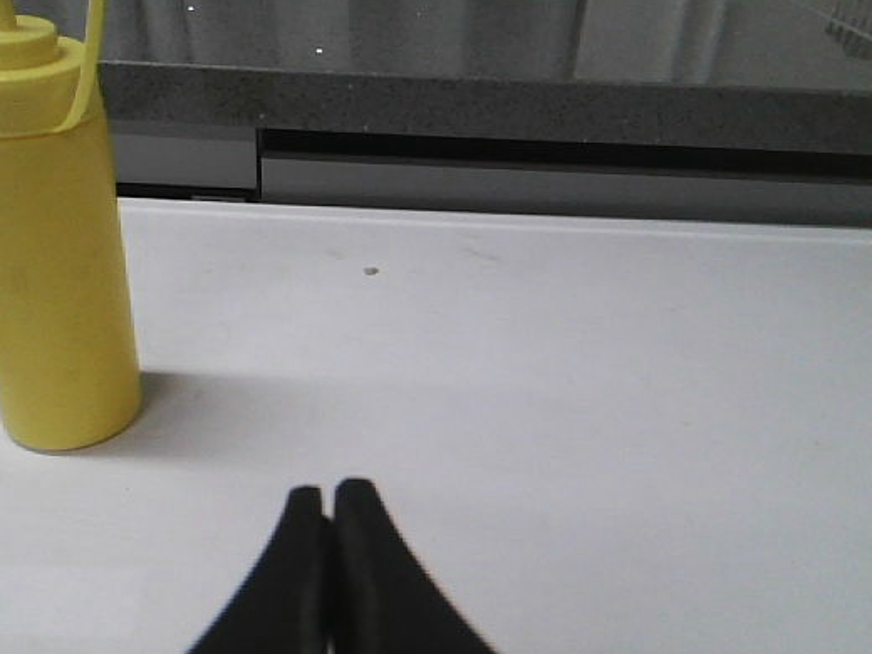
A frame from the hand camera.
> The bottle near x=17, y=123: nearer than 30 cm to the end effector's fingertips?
Yes
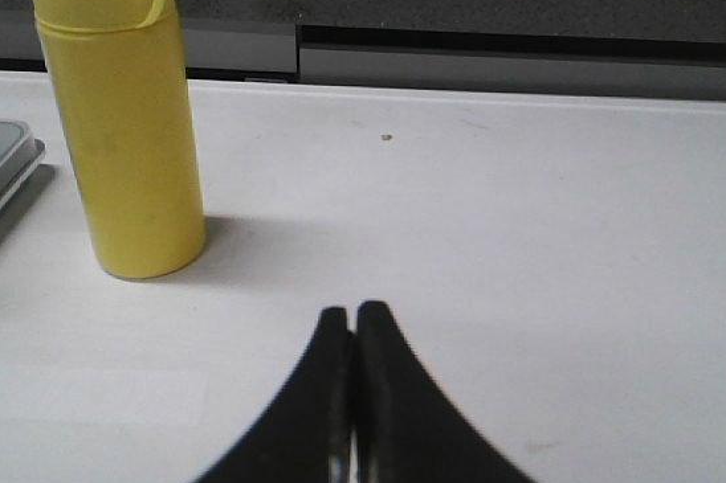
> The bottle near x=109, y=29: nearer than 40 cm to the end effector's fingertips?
Yes
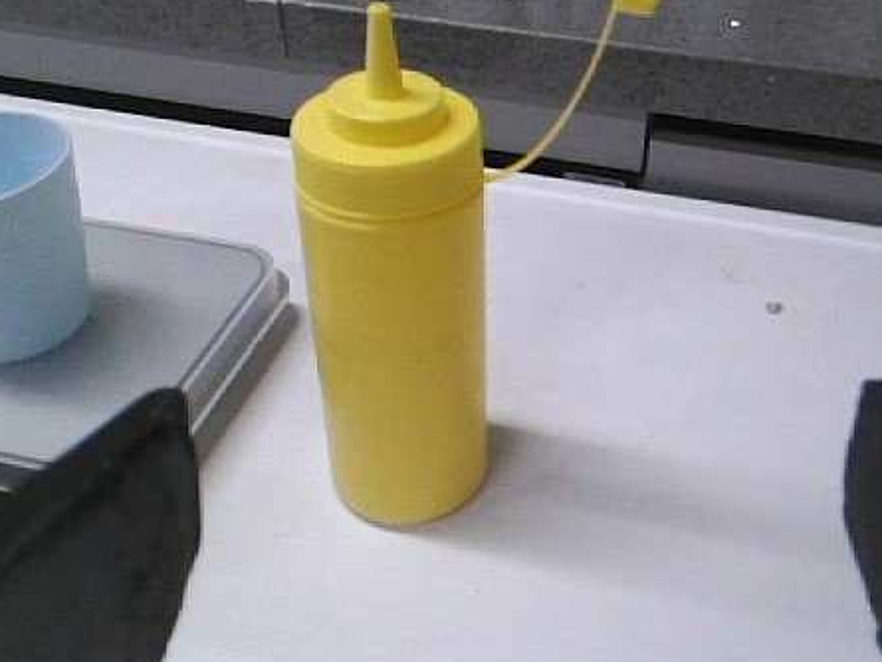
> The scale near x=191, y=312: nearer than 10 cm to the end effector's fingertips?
No
